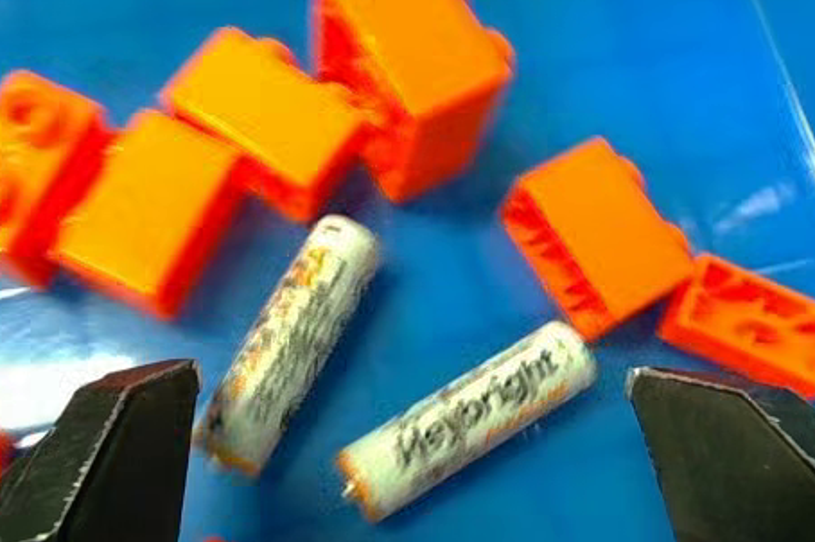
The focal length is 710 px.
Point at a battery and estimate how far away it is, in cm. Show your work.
Pixel: (394, 465)
Opposite edges: (345, 495), (584, 346)
Span in the image = sqrt((584 - 345)^2 + (495 - 346)^2) = 282 px
Actual span: about 5.1 cm
Distance = focal length * actual span / span in the image = 710 * 5.1 / 282 = 12.8 cm
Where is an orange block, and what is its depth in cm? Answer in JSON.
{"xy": [736, 318], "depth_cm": 13.1}
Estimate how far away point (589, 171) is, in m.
0.13
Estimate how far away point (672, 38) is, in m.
0.16
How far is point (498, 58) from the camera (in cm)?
11.6
